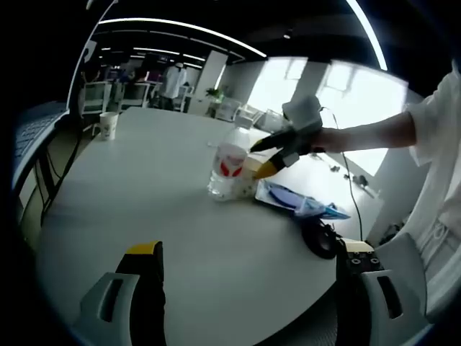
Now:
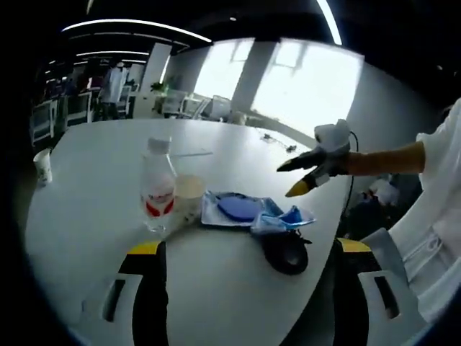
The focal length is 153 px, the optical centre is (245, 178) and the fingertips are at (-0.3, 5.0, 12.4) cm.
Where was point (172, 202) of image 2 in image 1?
[240, 169]
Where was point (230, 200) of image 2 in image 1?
[280, 190]
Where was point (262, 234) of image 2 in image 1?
[304, 218]
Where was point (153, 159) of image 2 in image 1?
[234, 130]
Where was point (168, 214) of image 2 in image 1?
[235, 177]
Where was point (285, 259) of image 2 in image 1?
[319, 243]
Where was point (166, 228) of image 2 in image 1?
[224, 196]
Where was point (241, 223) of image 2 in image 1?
[287, 207]
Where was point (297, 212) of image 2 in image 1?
[334, 207]
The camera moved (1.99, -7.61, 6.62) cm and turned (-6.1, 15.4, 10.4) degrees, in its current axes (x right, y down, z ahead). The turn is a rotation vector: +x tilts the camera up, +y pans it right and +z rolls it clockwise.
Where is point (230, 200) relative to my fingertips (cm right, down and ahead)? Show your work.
Same point in image 1: (280, 190)
Lens distortion: small
With the camera's turn undone = (280, 190) rotated by (6.1, -15.4, -10.4) degrees = (239, 171)
Shift in y = 171 - 200 = -29 px
Pixels from centre = 171 - 178 = -7 px
Depth = (focal length · move down - pixels from centre · move ahead) / shift = (153 · (-7.61) - (-7) · 6.62) / (-29) = (-1164.33 - (-46.34)) / (-29) = -1117.99 / (-29) = 38.6 cm
Right of the camera = (x - centre x) · depth / focal length = (230 - 245) · 38.6 / 153 = -3.8 cm
Down from the camera = (y - centre y) · depth / focal length = (200 - 178) · 38.6 / 153 = 5.6 cm
Offset = (right, down, depth) - fingertips = (-3.8, 5.6, 38.6) - (-0.3, 5.0, 12.4) = (-3.5, 0.6, 26.2) cm
Between the fingers? no
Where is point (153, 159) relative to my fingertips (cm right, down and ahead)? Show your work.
Same point in image 1: (234, 130)
Lens distortion: noticeable, but triangulation still works here
With the camera's turn undone = (234, 130) rotated by (6.1, -15.4, -10.4) degrees = (178, 115)
Shift in y = 115 - 159 = -44 px
Pixels from centre = 115 - 178 = -63 px
Depth = (focal length · move down - pixels from centre · move ahead) / shift = (153 · (-7.61) - (-63) · 6.62) / (-44) = (-1164.33 - (-417.06)) / (-44) = -747.27 / (-44) = 17.0 cm
Right of the camera ≈ -11.8 cm
Down from the camera ≈ -2.3 cm
Offset = (right, down, depth) - fingertips = (-11.8, -2.3, 17.0) - (-0.3, 5.0, 12.4) = (-11.5, -7.3, 4.6) cm
Between the fingers? no
